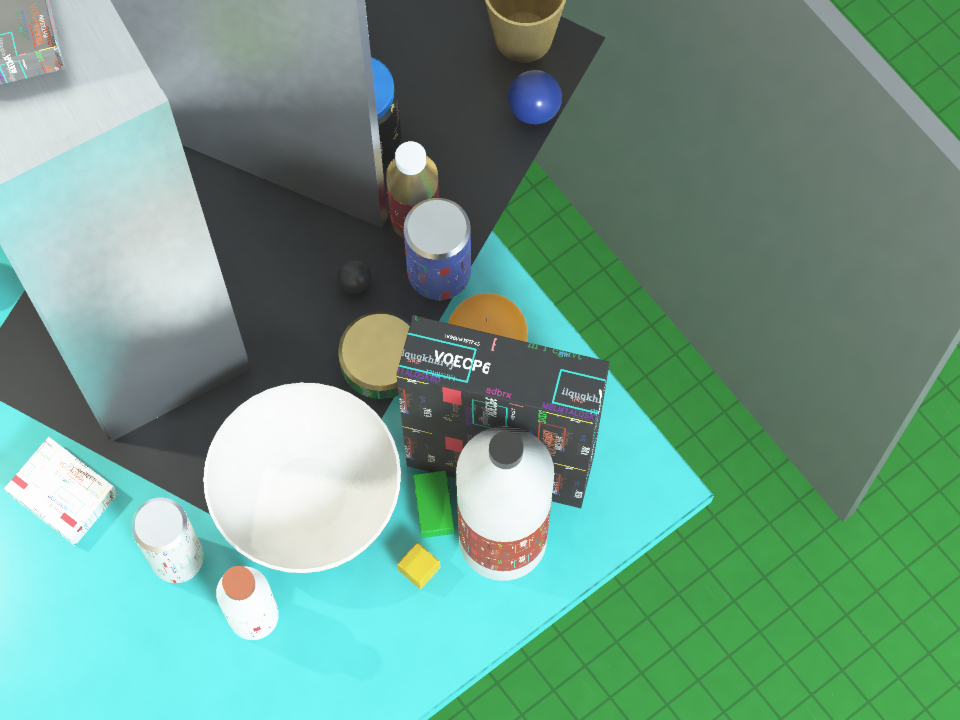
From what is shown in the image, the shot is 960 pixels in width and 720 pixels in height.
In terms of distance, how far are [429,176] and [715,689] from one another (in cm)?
109.7

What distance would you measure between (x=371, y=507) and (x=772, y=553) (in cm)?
102.7

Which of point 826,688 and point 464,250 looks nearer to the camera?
point 464,250

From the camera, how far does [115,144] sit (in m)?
1.677

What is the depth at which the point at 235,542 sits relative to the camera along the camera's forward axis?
2.136 m

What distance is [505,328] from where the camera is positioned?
2.190 m

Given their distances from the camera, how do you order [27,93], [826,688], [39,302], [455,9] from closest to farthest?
1. [27,93]
2. [39,302]
3. [455,9]
4. [826,688]

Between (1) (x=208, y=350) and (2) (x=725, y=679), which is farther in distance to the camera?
(2) (x=725, y=679)

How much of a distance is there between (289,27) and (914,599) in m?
1.482

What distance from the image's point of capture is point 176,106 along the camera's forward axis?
2235 millimetres

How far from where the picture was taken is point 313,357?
2256 mm

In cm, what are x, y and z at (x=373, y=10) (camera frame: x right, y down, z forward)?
(-11.5, -37.8, 238.5)

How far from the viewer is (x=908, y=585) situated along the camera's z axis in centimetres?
304.9

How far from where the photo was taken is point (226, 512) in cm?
216.4

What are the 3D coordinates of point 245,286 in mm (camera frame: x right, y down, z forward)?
(-243, -76, 2282)

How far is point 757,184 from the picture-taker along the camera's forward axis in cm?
256.0

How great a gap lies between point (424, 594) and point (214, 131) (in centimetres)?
51.9

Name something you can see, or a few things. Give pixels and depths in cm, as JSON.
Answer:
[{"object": "box", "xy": [496, 392], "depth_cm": 193.8}, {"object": "block", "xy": [433, 504], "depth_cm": 218.2}]
